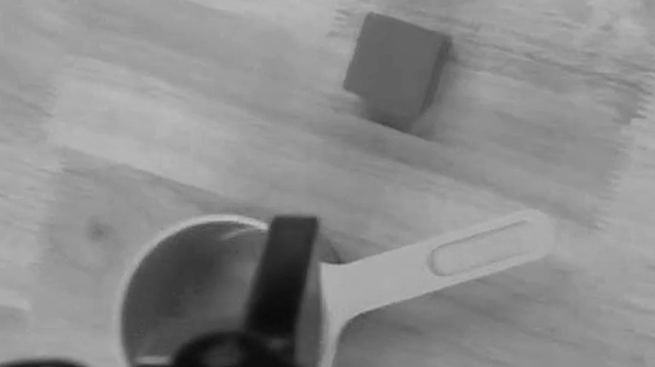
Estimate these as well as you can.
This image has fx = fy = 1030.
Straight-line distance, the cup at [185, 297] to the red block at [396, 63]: 139mm.
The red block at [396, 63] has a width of 33mm.
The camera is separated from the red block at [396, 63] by 401mm.
